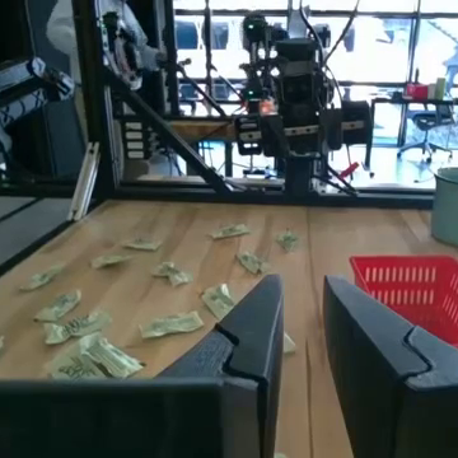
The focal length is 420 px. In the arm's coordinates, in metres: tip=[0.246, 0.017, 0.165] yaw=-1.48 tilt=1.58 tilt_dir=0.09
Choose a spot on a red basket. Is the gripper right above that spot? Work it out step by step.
Red basket: at (423, 285)
Going straight down, the gripper lands: below the image
Offset right in the image ≈ 0.145 m
Offset up in the image ≈ 0.291 m
Image right, in the arm's axes = (cos(yaw), sin(yaw)) = (cos(-1.48), sin(-1.48)) = (0.091, -0.996)
Image up, in the arm's axes = (-sin(yaw), cos(yaw)) = (0.996, 0.091)
Move = offset right · image right + offset up · image up = 0.145 · (0.091, -0.996) + 0.291 · (0.996, 0.091) = (0.303, -0.118) m
Goal = tip + move = (0.246, 0.017) + (0.303, -0.118) = (0.549, -0.101) m
Length of the move = √(0.303² + (-0.118)²) = 0.325 m
Lined up (within 0.02 m)? 0.325 ≥ 0.02, so no
